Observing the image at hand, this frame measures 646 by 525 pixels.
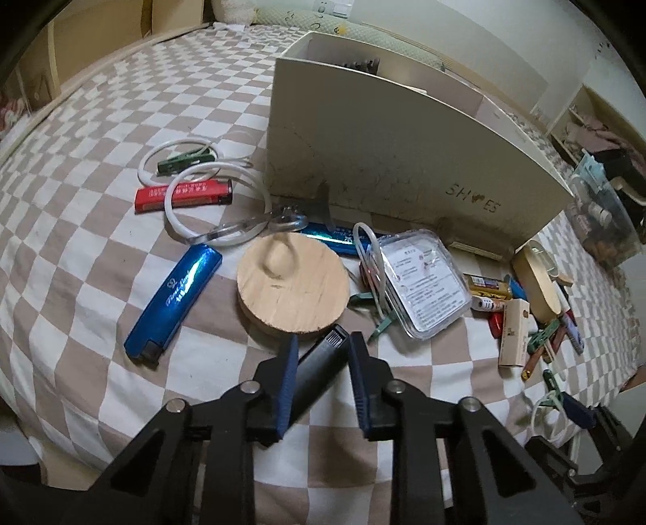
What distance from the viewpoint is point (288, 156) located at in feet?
0.533

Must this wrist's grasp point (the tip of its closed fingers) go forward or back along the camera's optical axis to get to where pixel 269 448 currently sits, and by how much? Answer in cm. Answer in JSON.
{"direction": "back", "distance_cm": 2.9}

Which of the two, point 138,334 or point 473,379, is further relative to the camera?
point 473,379

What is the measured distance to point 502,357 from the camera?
0.154m

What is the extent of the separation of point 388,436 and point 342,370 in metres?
0.065

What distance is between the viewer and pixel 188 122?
8.40 inches

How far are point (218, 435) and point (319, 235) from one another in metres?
0.139

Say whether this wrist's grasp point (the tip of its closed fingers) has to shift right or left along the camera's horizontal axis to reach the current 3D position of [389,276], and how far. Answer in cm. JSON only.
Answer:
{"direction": "right", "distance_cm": 4.4}

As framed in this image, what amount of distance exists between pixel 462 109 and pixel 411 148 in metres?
0.304

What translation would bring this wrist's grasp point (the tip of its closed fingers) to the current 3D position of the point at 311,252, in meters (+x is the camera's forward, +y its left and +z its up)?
(0.021, 0.005, 0.050)

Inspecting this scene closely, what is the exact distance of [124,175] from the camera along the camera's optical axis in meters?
0.154

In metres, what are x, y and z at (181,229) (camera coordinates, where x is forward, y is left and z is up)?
(0.141, 0.090, 0.031)

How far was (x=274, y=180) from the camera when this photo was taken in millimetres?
182

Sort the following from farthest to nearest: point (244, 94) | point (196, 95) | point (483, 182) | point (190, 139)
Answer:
point (244, 94), point (196, 95), point (190, 139), point (483, 182)

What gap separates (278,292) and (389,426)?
3.51 inches

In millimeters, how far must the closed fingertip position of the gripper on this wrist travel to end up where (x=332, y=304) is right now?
22

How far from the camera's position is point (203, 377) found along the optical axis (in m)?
0.110

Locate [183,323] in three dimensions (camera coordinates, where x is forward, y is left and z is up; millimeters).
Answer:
(120, 76, -26)

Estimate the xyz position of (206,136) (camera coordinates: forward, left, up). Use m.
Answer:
(0.208, 0.118, 0.145)

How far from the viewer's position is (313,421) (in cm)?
11.4

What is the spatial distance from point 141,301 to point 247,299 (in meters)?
0.066

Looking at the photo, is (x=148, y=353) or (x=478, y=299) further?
(x=478, y=299)

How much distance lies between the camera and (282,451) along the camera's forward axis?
102 millimetres

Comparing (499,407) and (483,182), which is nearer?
(499,407)

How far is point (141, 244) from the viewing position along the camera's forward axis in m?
0.132

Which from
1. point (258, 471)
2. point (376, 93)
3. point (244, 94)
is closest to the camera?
point (258, 471)

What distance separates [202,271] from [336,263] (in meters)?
0.081
